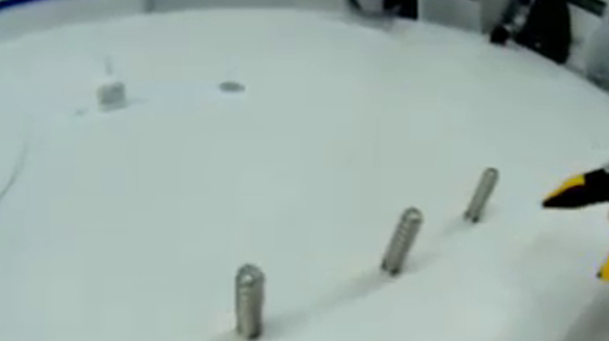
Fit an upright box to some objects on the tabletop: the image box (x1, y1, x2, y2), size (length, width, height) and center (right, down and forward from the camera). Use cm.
silver metal cylinder: [235, 265, 266, 339], [1.3, 1.0, 5.8], [-3.2, 7.7, 19.7] cm
silver metal cylinder: [381, 207, 423, 276], [1.6, 0.8, 5.6], [6.7, 5.4, 25.6] cm

